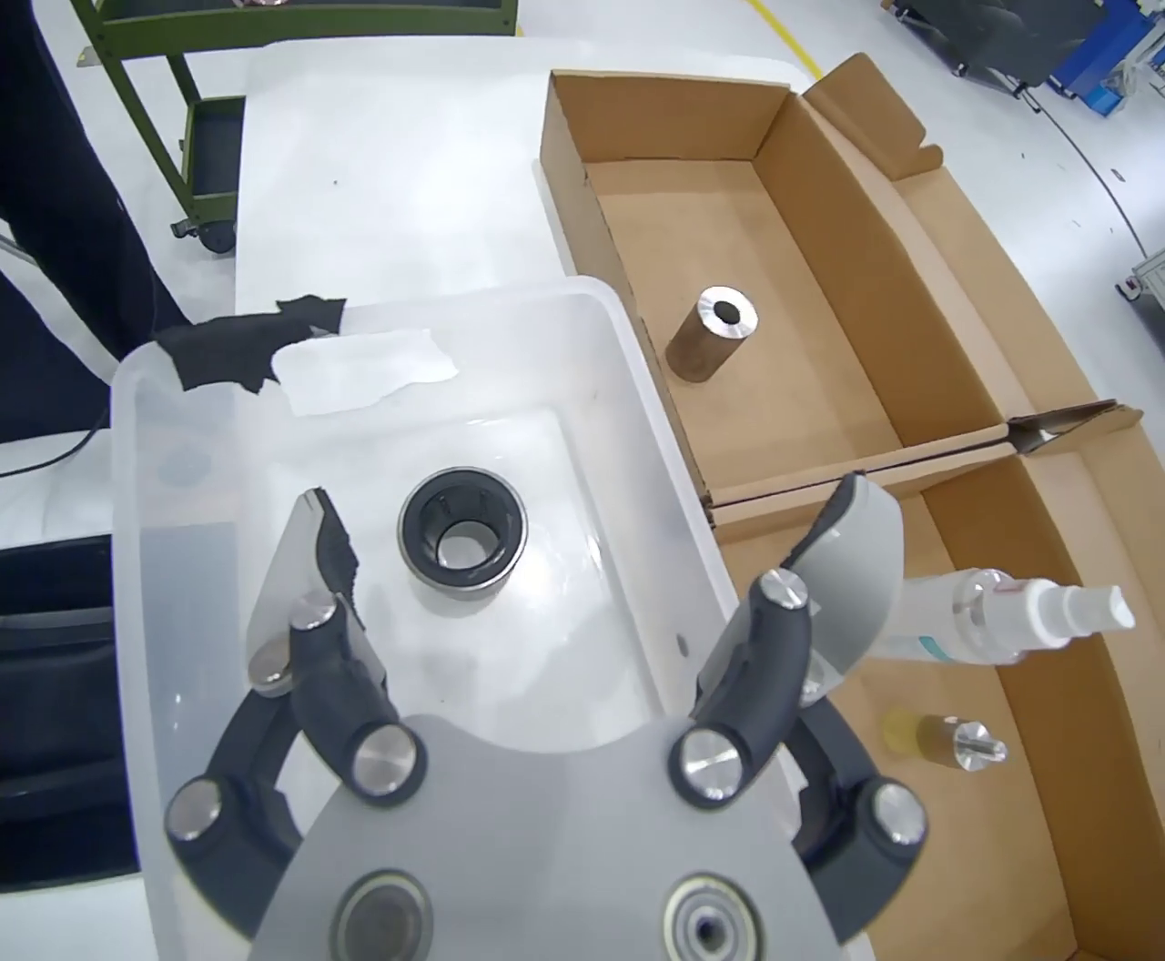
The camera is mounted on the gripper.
Input: With a barrier placed midway between the metal cylinder at pixel [711, 332] and the spray bottle at pixel [1002, 612], which side of it in the image, right or left, would the arm reach to grab the spray bottle at pixel [1002, 612]?
Output: Right
Input: To make the spray bottle at pixel [1002, 612] as far from the camera as the metal cylinder at pixel [711, 332], which way would the spray bottle at pixel [1002, 612] need to move, toward the camera or away from the camera?
Output: Away from the camera
Input: To put the spray bottle at pixel [1002, 612] on the opposite side of the metal cylinder at pixel [711, 332] in the camera's view, should it be moved left or right?
Output: Left
Input: For a time-of-flight sensor at the lens, would the metal cylinder at pixel [711, 332] or the spray bottle at pixel [1002, 612] return its echo later? Answer the metal cylinder at pixel [711, 332] or the spray bottle at pixel [1002, 612].
Output: The metal cylinder
Input: Pulling a blind down over this picture from the top, which disappears first: the spray bottle at pixel [1002, 612] or the metal cylinder at pixel [711, 332]?
Output: The metal cylinder
